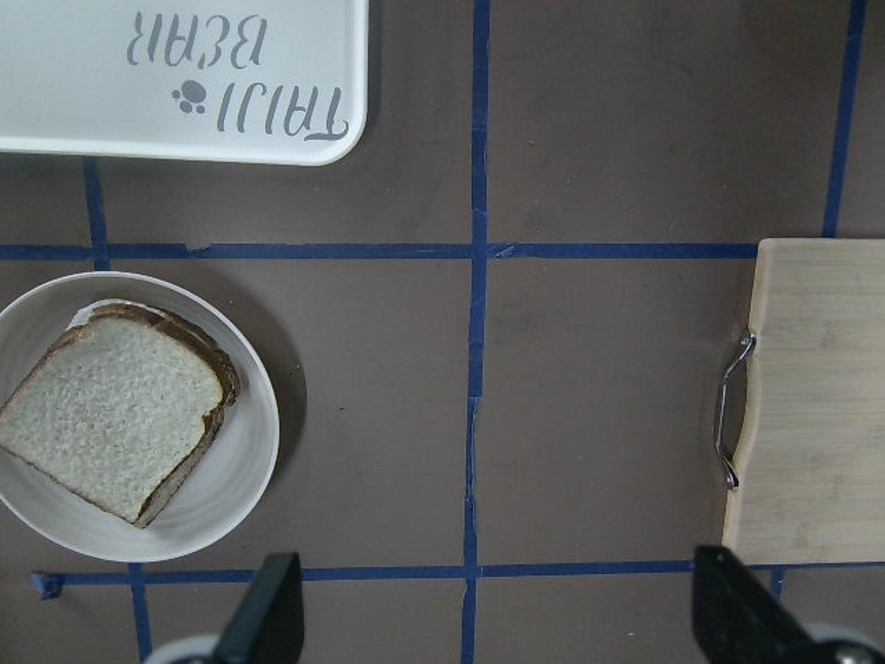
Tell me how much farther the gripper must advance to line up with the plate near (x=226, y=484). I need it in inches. Still 11.0 in.
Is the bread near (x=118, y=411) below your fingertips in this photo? No.
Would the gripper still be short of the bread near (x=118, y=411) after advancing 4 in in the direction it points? yes
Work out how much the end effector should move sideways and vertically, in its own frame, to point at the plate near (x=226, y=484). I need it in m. It's 0.165 m left and 0.080 m down in the gripper's frame.
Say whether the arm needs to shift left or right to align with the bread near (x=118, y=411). Should be left.
